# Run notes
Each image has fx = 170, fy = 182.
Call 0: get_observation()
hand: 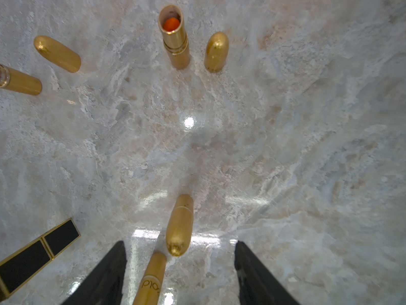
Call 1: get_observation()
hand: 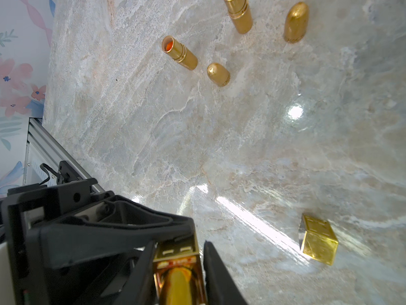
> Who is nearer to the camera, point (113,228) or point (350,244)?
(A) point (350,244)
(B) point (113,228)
B
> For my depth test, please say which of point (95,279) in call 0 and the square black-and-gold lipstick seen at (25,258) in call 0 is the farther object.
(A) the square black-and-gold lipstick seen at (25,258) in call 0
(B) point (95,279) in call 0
A
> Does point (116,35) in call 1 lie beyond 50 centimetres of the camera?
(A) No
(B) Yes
A
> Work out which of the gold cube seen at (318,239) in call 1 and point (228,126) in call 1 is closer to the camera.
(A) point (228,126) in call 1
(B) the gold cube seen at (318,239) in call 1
B
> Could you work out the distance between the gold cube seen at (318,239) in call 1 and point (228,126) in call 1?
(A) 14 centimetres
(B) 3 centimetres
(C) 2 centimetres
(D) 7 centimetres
A
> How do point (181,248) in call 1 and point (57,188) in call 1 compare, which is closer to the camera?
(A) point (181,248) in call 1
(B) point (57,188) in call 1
A
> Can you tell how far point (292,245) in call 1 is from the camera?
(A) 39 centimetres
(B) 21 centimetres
B
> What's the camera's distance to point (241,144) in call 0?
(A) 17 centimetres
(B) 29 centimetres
A
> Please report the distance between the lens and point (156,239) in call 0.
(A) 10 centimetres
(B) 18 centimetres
B
